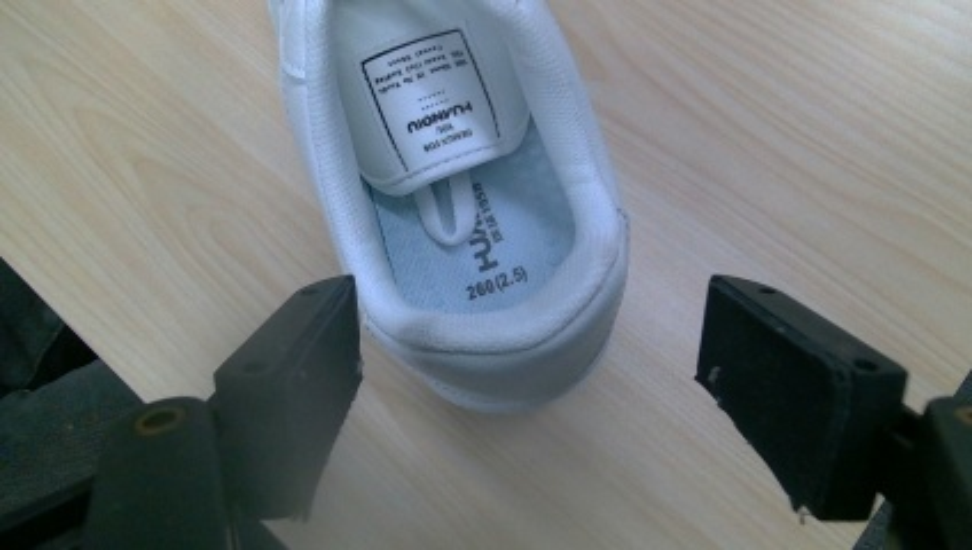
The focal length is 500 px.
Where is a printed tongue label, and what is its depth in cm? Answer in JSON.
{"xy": [434, 104], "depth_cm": 15.7}
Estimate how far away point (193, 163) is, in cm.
23.0
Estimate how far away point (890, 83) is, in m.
0.223
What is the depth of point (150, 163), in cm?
23.1
